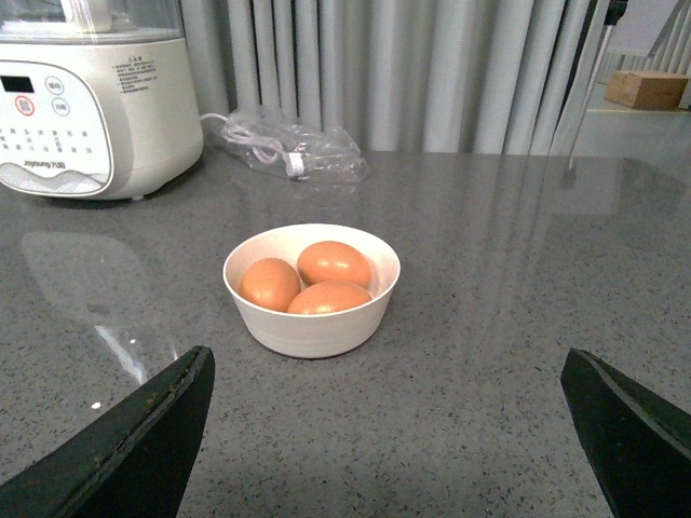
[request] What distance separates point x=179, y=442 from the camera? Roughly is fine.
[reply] 84 mm.
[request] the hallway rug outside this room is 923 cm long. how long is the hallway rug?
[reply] 923 cm
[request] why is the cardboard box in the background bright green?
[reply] it's brown, not green
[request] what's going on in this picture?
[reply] a white bowl of brown eggs sits on a speckled grey table between open gripper jaws, with a white appliance, a clear plastic bag and a pale curtain behind.
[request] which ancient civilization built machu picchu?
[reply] the inca
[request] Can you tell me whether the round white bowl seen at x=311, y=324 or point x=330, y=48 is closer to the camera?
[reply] The round white bowl seen at x=311, y=324.
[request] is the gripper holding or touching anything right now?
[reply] no, the gripper is open and isn't holding anything.
